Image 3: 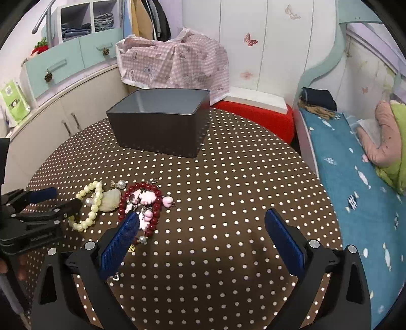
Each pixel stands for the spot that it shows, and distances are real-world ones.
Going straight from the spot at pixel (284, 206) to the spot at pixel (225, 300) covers 12.4 centimetres.
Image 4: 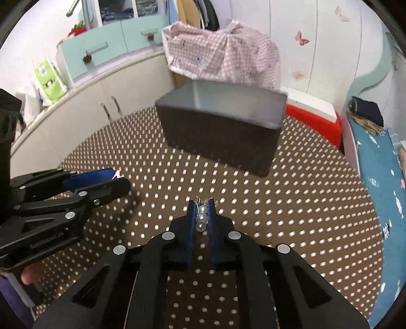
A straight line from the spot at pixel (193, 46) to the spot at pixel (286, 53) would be 87.1 centimetres long.
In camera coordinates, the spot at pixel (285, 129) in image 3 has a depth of 112.8 centimetres.
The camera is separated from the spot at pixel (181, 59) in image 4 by 77.3 centimetres.
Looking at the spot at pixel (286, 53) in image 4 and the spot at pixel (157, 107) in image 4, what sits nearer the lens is the spot at pixel (157, 107) in image 4.
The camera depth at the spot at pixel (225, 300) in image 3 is 10.2 centimetres.
